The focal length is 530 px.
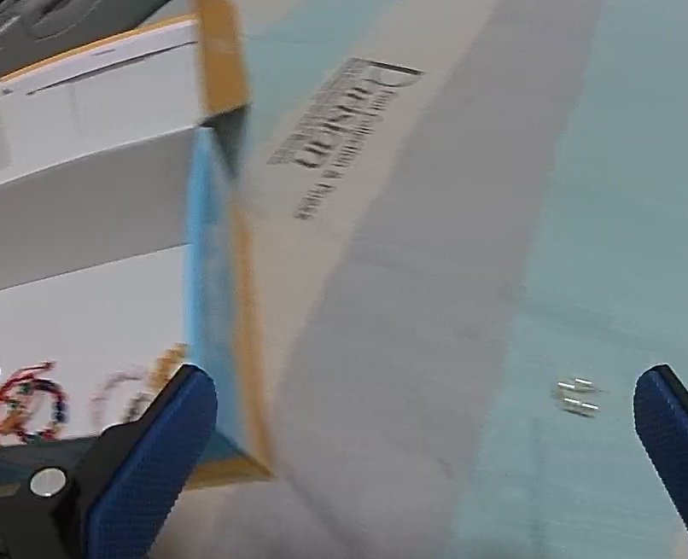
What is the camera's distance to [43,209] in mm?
416

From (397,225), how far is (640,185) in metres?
0.235

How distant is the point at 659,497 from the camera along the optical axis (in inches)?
11.01

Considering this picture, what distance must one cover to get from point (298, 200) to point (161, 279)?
14.5 cm

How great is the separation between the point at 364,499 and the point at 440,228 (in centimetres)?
23.3

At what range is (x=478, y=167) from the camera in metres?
0.477

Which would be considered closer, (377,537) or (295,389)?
(377,537)

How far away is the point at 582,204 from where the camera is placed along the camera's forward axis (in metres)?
0.431

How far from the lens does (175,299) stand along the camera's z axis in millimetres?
439

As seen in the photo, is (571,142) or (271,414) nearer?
(271,414)

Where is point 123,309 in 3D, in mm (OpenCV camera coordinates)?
(-198, 30, 442)

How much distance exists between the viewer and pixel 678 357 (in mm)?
329

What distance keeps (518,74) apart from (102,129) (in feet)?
1.684

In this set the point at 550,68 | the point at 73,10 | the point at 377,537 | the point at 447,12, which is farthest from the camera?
the point at 73,10

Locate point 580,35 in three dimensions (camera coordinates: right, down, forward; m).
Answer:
(0.307, -0.323, 0.592)

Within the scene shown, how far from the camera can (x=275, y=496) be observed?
334 mm

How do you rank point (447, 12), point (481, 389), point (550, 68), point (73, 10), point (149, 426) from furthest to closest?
1. point (73, 10)
2. point (447, 12)
3. point (550, 68)
4. point (481, 389)
5. point (149, 426)

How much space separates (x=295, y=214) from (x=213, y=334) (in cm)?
19.9

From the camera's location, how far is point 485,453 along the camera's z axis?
325 millimetres

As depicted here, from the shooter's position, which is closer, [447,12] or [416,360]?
[416,360]

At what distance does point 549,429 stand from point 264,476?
0.634 ft

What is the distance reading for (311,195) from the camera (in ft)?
1.592

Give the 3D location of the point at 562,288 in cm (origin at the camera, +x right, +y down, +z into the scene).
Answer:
(16.8, 0.9, 38.5)
